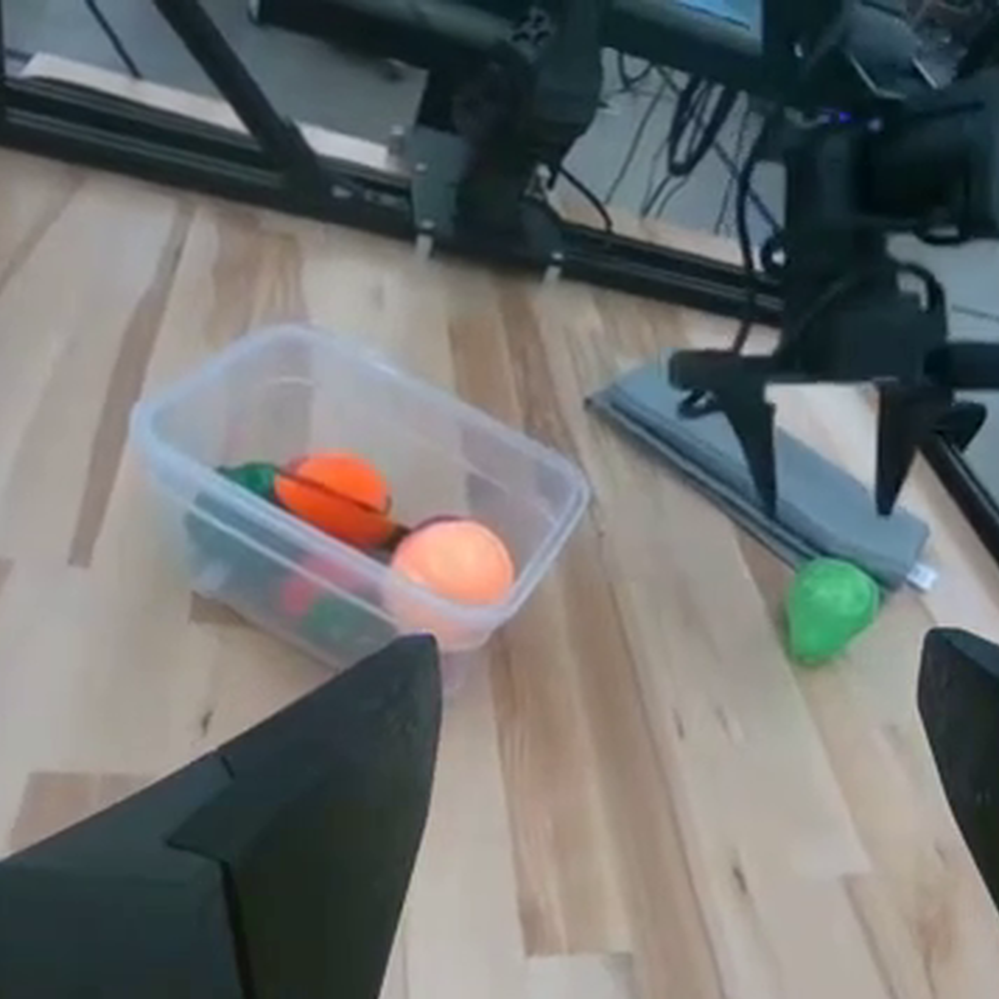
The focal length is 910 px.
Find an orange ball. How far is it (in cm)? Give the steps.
Location: (328, 488)
Edges: (286, 467), (394, 521)
Span in the image = sqrt((394 - 286)^2 + (521 - 467)^2) = 121 px
Physical span: about 4.9 cm
Distance = focal length * physical span / span in the image = 910 * 4.9 / 121 = 36.9 cm
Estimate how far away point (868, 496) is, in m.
0.644
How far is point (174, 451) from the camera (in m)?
0.345
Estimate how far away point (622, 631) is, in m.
0.481
